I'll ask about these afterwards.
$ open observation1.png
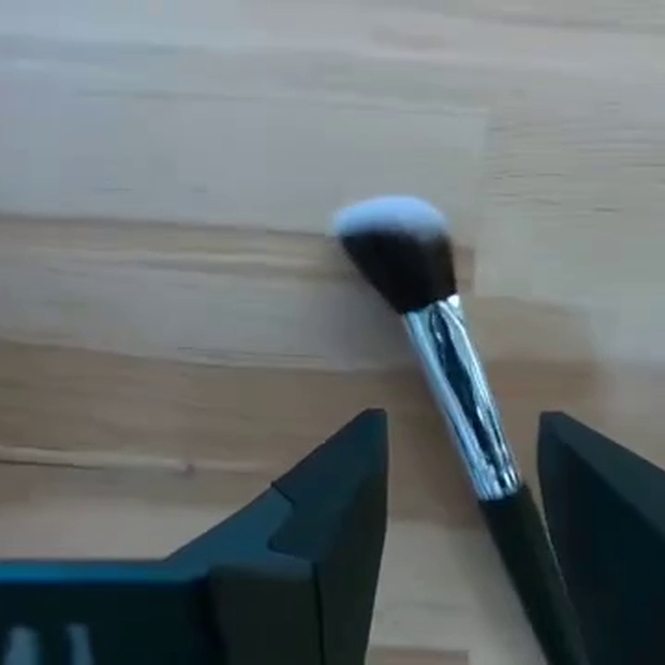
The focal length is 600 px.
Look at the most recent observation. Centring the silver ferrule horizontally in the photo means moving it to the left.
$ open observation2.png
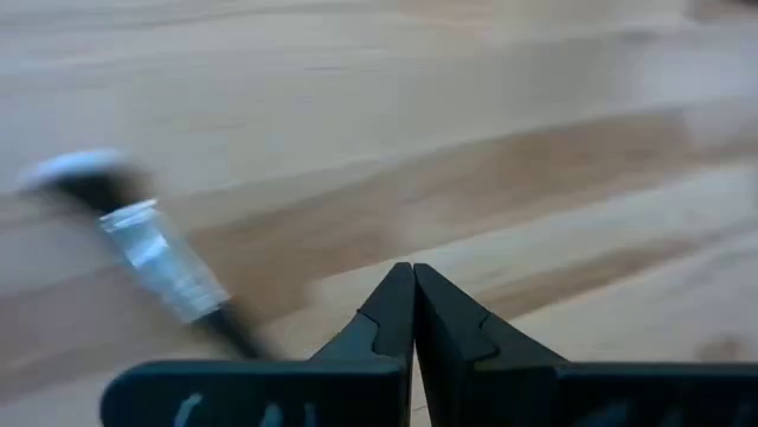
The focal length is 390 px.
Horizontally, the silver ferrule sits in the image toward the left.
